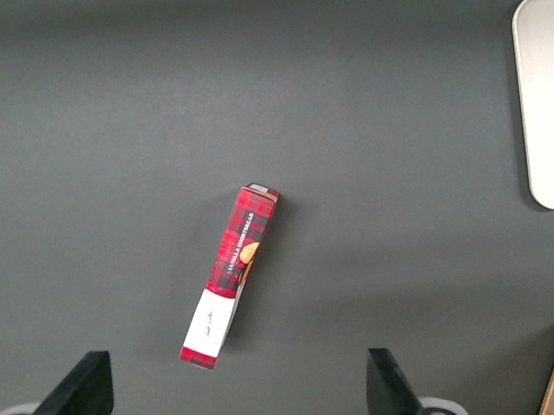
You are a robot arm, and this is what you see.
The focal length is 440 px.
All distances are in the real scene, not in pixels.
- For the log: distance between pixel (264,191) and pixel (457,355)?
- 33.5 centimetres
- How far apart are pixel (500,14) and pixel (165,52) in real space, point to point?
- 41.2 centimetres
- I need to know if pixel (500,14) is closer than 100 centimetres to the camera.
- yep
- Say the depth of pixel (193,190).
- 56.0 centimetres
